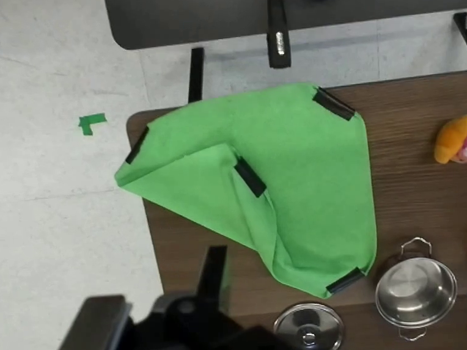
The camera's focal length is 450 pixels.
[request] If you pull the metal pot at (416, 293) toward the centre of the photo, on which side of it are you, left or right?
[reply] left
[request] If arms enter from the left and right edges of the photo and the nearer arm always does the grasp, should the left arm take the metal pot at (416, 293)?
[reply] no
